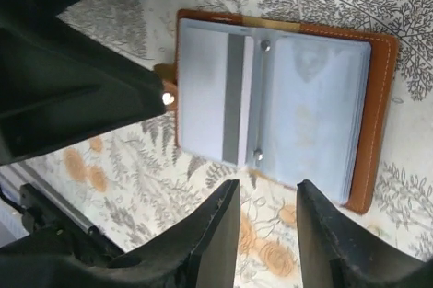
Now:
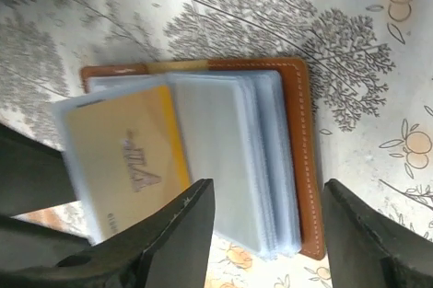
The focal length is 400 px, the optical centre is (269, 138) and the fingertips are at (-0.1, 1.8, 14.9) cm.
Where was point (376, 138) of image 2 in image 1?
out of view
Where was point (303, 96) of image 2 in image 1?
[388, 68]
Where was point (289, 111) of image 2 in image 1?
[369, 81]
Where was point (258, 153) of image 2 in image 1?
[337, 113]
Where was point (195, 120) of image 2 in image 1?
[283, 79]
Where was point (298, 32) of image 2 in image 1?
[387, 12]
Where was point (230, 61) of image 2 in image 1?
[324, 29]
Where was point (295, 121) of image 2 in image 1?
[373, 90]
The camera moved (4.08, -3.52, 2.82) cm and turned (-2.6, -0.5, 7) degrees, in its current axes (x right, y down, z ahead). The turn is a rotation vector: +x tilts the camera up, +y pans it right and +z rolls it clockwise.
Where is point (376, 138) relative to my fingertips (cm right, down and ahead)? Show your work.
Same point in image 1: out of view, so can't triangulate
Estimated depth ≈ 17.0 cm
Right of the camera = (x − centre x) × depth ÷ focal length = (376 − 269) × 17.0 ÷ 400 = 4.5 cm
Down from the camera = (y − centre y) × depth ÷ focal length = (138 − 138) × 17.0 ÷ 400 = 0.0 cm
Offset = (right, down, depth) − fingertips = (4.5, 0.0, 17.0) − (-0.1, 1.8, 14.9) = (4.6, -1.8, 2.1) cm
Between the fingers? no
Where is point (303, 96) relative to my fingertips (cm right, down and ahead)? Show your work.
Same point in image 1: (388, 68)
Lens distortion: small
Without the rotation = (388, 68) rotated by (2.6, 0.5, -7) degrees = (382, 35)
Disparity in x = 382 − 303 = 79 px
Pixels from centre = 382 − 269 = 113 px
Depth = (focal length × move right − pixels from centre × move ahead) ÷ disparity = (400 × 4.08 − 113 × 2.82) ÷ 79 = (1632 − 318.66) ÷ 79 = 1313.34 ÷ 79 = 16.6 cm
Right of the camera = (x − centre x) × depth ÷ focal length = (303 − 269) × 16.6 ÷ 400 = 1.4 cm
Down from the camera = (y − centre y) × depth ÷ focal length = (96 − 138) × 16.6 ÷ 400 = -1.7 cm
Offset = (right, down, depth) − fingertips = (1.4, -1.7, 16.6) − (-0.1, 1.8, 14.9) = (1.5, -3.5, 1.7) cm
Between the fingers? no
